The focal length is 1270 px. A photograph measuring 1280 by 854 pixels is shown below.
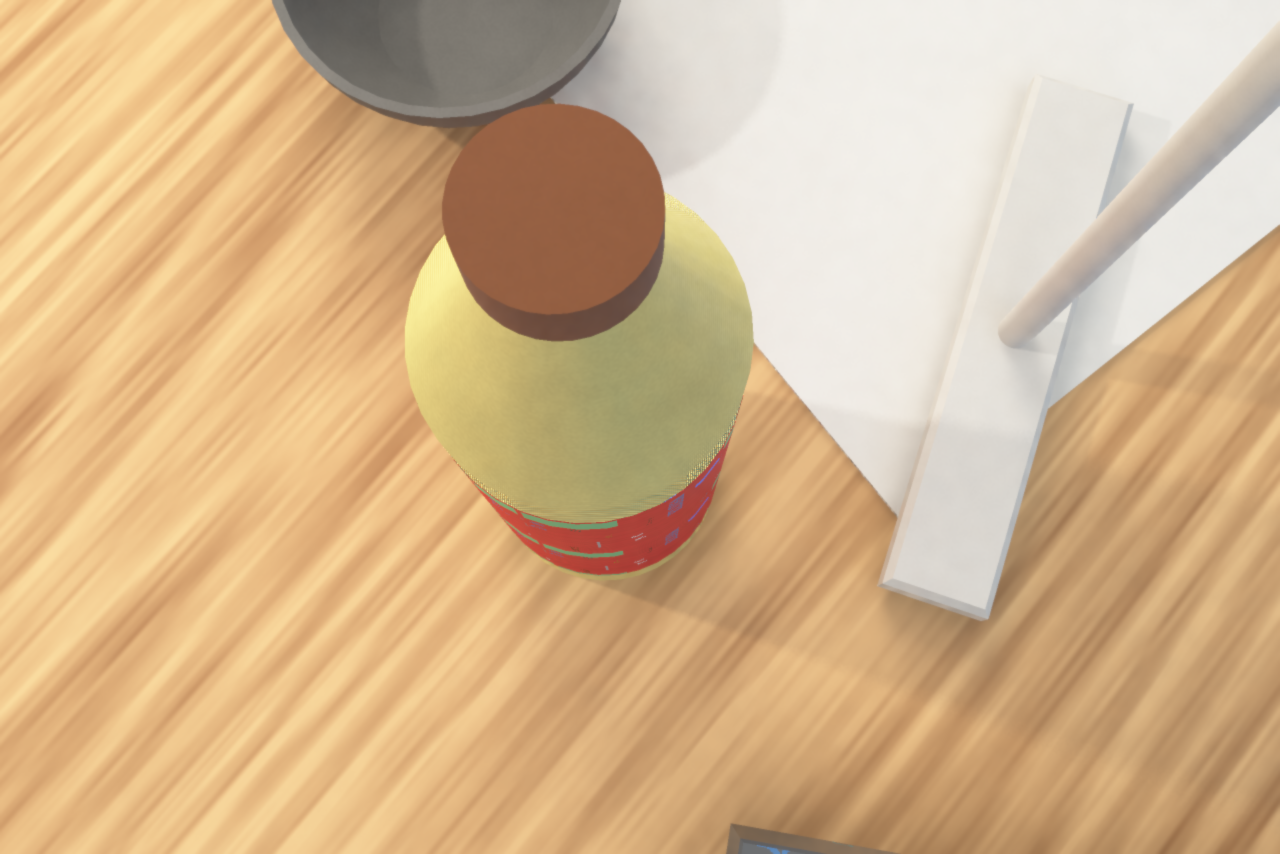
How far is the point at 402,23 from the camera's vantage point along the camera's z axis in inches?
15.36

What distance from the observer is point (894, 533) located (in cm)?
35.5

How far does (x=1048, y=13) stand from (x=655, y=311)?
260 mm

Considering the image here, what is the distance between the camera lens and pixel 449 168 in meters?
0.386

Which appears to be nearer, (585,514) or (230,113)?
(585,514)

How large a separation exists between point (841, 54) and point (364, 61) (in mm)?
145

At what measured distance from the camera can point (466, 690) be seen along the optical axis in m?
0.353

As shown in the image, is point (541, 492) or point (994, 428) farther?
point (994, 428)

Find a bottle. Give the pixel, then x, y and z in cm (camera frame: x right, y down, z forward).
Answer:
(586, 392), at (-0.8, -0.5, 19.7)

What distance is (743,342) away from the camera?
0.224 metres

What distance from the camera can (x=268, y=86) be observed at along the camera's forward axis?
0.392 meters

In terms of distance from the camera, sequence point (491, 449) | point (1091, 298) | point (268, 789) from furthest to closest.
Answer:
point (1091, 298), point (268, 789), point (491, 449)

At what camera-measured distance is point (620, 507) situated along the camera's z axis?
0.229 meters

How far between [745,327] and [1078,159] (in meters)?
0.191

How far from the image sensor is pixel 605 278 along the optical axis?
16.8 cm

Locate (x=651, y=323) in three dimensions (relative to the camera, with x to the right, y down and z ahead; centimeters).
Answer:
(0.2, -1.6, 19.4)

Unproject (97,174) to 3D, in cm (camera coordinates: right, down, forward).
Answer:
(-16.5, -7.7, 38.7)

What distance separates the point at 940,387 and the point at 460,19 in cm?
18.3
